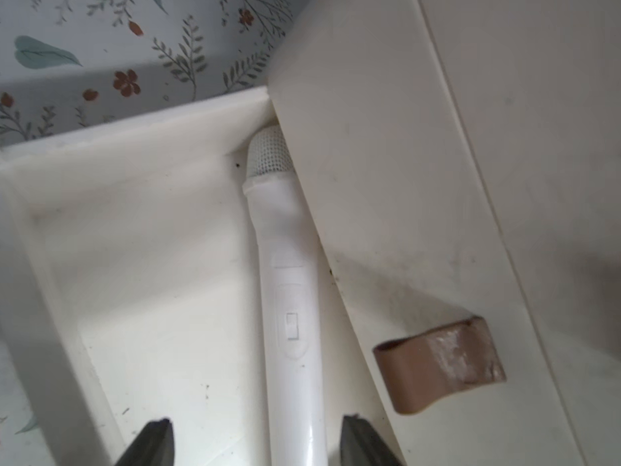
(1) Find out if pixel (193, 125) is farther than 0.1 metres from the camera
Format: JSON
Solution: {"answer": true}
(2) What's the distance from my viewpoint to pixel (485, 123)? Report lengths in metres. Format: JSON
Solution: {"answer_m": 0.10}
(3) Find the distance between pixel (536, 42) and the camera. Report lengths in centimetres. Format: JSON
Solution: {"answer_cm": 8}
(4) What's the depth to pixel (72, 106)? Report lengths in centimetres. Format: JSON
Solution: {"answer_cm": 18}
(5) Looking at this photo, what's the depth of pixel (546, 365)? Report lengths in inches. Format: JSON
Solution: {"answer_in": 4}
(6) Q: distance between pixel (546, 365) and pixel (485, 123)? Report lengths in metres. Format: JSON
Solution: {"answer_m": 0.06}
